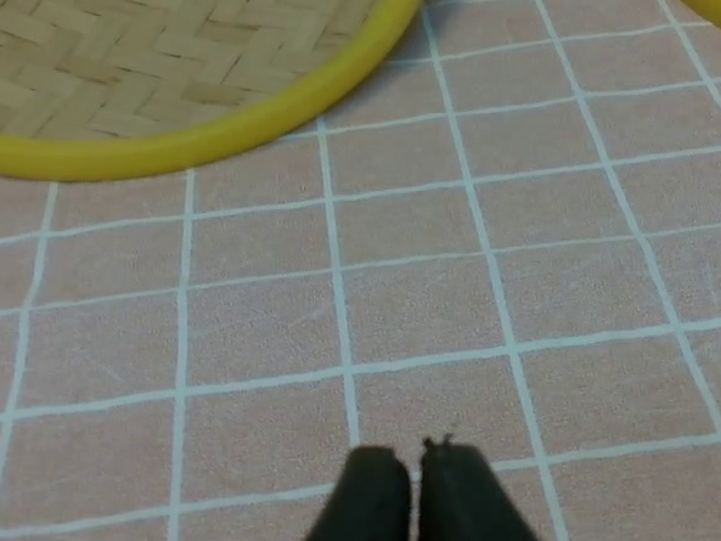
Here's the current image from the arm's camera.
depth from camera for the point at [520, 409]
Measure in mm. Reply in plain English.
I'd estimate 296mm.
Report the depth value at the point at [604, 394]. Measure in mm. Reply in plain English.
The depth is 297mm.
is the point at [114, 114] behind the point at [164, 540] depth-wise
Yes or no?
Yes
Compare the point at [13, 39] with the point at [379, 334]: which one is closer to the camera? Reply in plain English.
The point at [379, 334] sits closer.
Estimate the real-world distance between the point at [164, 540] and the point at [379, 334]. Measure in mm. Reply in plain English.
Just about 85mm.
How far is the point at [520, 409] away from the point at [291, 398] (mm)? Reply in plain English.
63mm
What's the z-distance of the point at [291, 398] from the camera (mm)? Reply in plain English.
Maybe 306mm.
